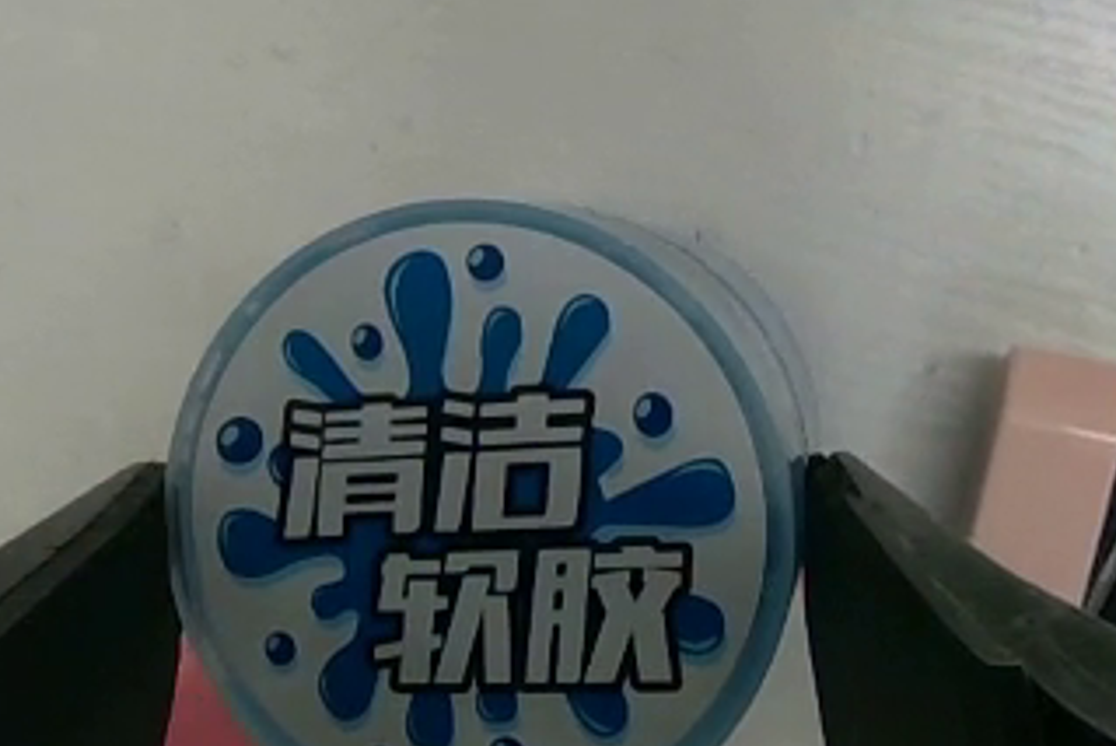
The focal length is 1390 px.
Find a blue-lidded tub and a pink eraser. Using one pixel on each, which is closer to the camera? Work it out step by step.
Blue-lidded tub: at (488, 443), depth ≈ 13.6 cm
Pink eraser: at (1065, 422), depth ≈ 17.5 cm
Compare the depths: 13.6 < 17.5
Answer: blue-lidded tub
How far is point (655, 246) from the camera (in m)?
0.136
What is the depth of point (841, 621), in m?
0.127
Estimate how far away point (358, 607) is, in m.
0.137
